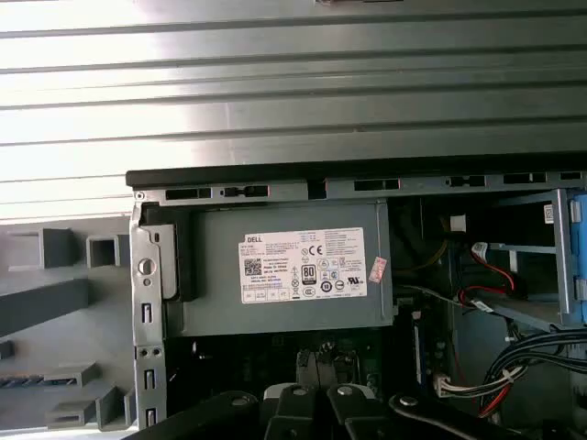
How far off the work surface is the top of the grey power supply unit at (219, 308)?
Approx. 15.5 cm.
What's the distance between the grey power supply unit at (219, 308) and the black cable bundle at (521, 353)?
Approx. 26.5 cm.
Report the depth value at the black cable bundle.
Approx. 31.1 cm.
